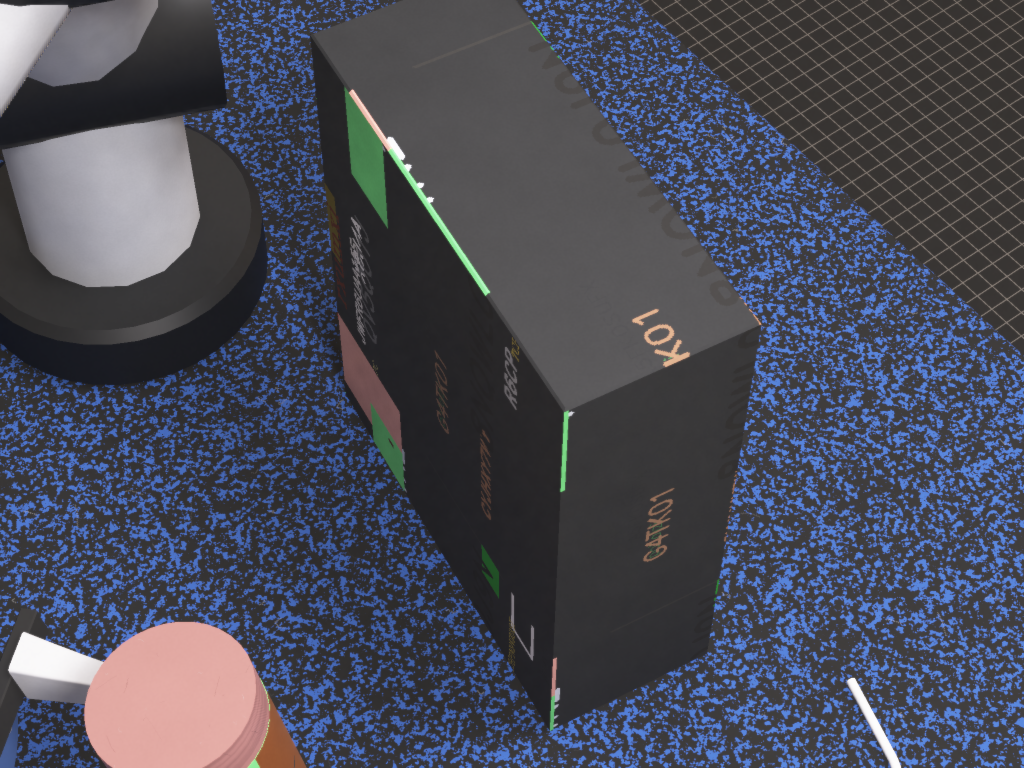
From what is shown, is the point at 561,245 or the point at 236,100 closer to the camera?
the point at 561,245

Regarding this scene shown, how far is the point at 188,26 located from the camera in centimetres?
74.2

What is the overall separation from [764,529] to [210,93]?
0.265m

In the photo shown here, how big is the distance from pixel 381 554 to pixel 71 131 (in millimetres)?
195

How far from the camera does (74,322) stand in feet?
2.762

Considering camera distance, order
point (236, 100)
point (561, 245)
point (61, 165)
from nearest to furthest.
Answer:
point (561, 245), point (61, 165), point (236, 100)

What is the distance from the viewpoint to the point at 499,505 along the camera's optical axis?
2.360 feet

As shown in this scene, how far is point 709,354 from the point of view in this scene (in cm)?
63.2

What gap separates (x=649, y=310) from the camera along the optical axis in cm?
63.6

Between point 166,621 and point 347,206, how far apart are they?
176 mm

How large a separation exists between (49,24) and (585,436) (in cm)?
19.2

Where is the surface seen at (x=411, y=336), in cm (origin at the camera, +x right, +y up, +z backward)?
(-3.4, 1.6, -73.6)

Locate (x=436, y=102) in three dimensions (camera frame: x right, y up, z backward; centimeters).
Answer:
(-2.4, 8.8, -68.3)

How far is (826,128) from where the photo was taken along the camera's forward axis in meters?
2.195

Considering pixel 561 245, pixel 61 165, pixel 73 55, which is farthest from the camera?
pixel 61 165

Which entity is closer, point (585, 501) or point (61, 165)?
point (585, 501)

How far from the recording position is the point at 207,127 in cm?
94.7

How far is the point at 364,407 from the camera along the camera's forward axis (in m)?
0.843

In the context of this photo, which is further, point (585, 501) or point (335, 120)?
point (335, 120)

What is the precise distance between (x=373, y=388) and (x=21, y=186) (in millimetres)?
153

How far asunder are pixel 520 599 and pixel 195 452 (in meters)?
0.171

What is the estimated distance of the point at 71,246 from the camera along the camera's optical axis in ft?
2.733

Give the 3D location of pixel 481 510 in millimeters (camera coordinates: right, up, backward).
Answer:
(-10, -43, -743)
